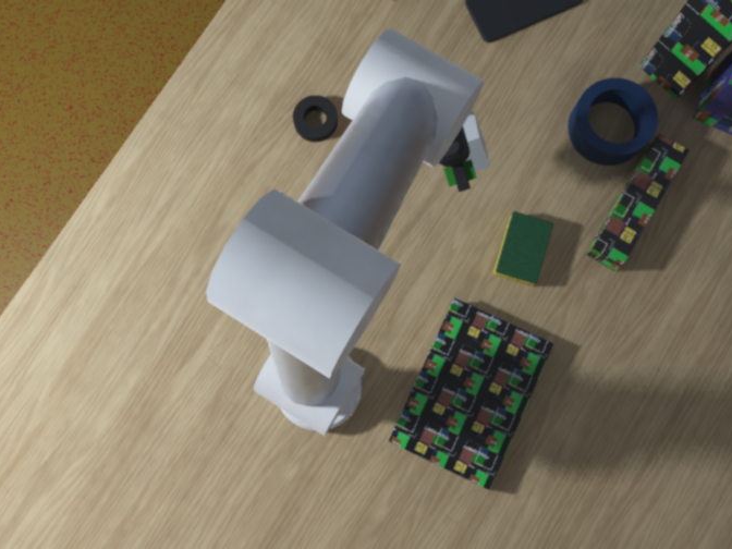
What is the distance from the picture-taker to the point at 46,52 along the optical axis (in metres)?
1.892

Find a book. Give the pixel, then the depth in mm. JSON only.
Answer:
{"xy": [471, 393], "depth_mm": 1101}

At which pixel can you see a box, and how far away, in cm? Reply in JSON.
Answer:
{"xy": [637, 203], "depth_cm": 113.1}

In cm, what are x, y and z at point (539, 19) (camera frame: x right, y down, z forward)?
(24.6, -36.2, 121.0)

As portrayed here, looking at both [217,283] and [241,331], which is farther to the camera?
[241,331]

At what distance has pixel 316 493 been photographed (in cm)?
110.3

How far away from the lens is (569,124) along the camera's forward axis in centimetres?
118.1

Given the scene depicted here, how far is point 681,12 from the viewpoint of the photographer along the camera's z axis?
1.045m

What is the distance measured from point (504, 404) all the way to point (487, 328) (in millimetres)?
101

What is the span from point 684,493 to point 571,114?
52.4cm

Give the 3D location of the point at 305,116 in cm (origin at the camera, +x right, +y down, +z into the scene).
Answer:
(-8.5, -22.3, 119.1)

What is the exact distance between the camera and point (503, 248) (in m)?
1.131

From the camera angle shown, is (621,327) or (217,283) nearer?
(217,283)

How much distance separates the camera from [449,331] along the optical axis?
3.658 ft

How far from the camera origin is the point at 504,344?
1112 mm

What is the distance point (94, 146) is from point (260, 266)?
147.8 centimetres

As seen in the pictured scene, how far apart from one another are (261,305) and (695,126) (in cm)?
88.4

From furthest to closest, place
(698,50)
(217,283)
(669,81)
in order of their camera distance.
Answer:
(669,81) → (698,50) → (217,283)

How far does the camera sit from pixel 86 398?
3.694 ft
